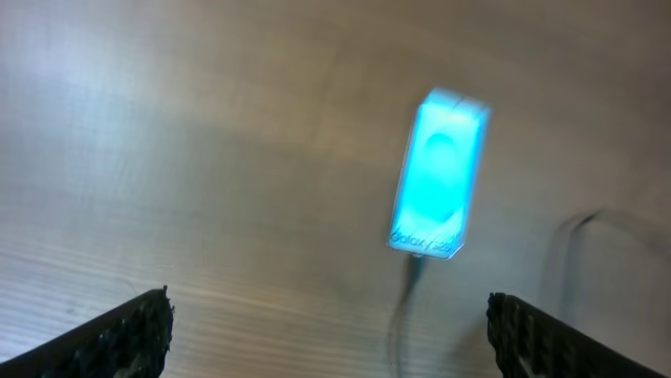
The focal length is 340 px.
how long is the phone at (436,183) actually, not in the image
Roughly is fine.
It's about 16 cm long.
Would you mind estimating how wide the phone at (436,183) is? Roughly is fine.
I'd estimate 7 cm.
